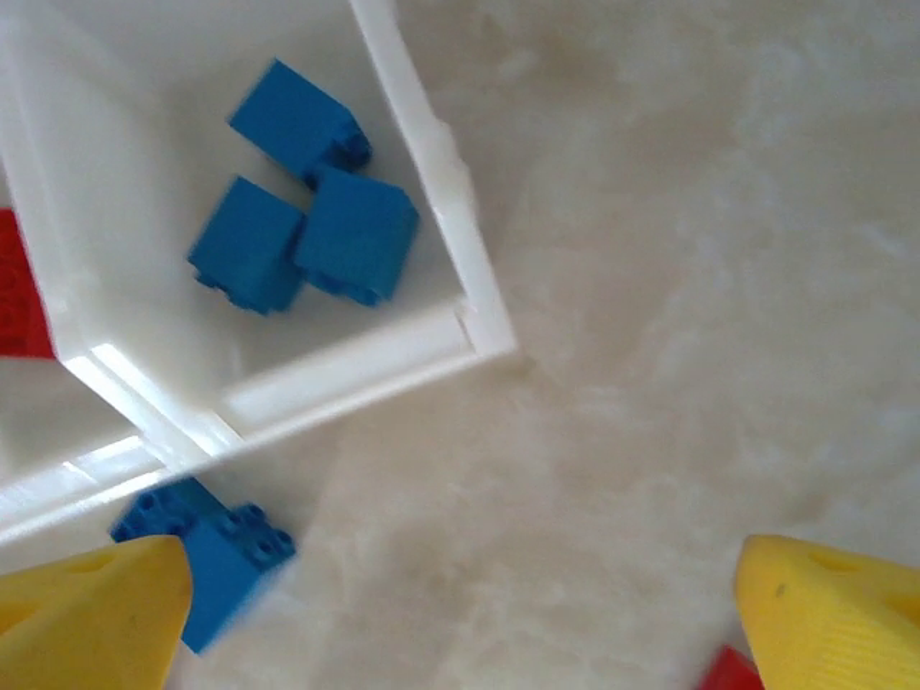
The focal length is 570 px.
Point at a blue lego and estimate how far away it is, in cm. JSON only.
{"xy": [305, 130], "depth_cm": 21.2}
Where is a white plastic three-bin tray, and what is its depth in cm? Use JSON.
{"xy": [120, 151], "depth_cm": 20.9}
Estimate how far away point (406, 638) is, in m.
0.225
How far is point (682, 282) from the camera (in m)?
0.223
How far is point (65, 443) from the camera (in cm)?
24.8
